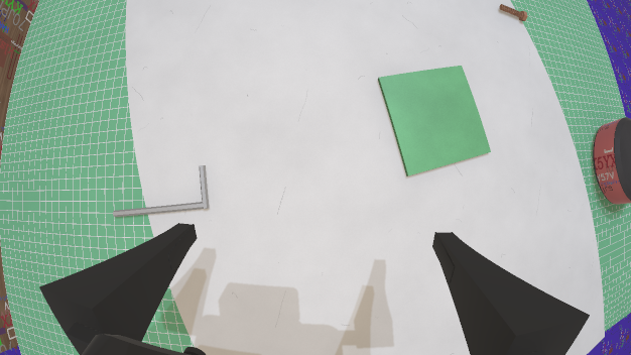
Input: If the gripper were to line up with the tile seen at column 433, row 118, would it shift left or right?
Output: right
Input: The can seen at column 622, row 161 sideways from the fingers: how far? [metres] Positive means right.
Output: 0.265
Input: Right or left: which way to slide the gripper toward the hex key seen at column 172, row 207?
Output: left
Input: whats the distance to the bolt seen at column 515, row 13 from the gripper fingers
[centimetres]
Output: 27.0
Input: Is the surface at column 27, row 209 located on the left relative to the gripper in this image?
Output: Yes.
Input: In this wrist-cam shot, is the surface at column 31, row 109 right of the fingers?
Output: No.
